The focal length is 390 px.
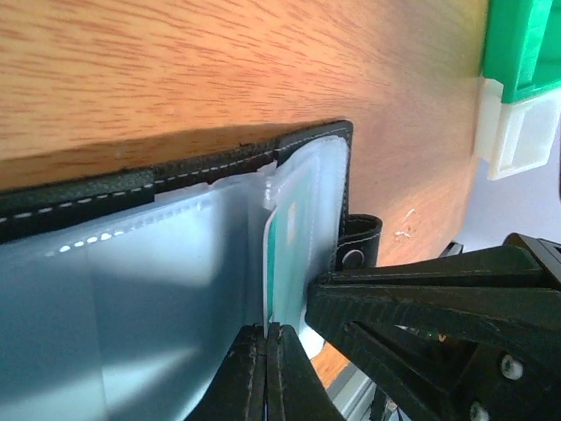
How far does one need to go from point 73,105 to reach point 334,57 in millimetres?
94

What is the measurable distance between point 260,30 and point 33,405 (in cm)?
9.1

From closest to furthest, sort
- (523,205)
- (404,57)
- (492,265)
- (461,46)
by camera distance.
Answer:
(492,265), (404,57), (461,46), (523,205)

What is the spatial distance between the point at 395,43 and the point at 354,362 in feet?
0.448

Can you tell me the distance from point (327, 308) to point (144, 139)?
9.1cm

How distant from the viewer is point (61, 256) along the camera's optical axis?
2.37 inches

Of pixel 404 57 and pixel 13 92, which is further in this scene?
pixel 404 57

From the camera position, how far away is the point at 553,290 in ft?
0.405

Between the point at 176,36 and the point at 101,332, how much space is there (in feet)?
0.191

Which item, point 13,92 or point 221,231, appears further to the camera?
point 221,231

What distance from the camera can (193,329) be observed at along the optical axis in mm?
94

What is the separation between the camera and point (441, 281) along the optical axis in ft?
0.452

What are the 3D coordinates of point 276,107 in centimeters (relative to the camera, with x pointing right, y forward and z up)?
(-0.1, 11.0, 2.9)

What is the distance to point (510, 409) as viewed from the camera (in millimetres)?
120

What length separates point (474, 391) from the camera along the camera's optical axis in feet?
0.426

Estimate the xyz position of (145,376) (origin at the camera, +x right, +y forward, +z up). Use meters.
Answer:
(-0.030, 0.084, -0.036)

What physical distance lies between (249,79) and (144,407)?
3.21 inches

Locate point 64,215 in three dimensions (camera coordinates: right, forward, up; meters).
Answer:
(-0.034, 0.060, -0.001)

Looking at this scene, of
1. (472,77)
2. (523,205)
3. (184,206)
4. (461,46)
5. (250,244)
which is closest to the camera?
(184,206)

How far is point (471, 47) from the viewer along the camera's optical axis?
1.076 ft

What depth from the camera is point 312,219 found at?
0.433 ft

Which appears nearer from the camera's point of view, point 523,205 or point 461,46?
point 461,46

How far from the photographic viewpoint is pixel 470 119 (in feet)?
1.356
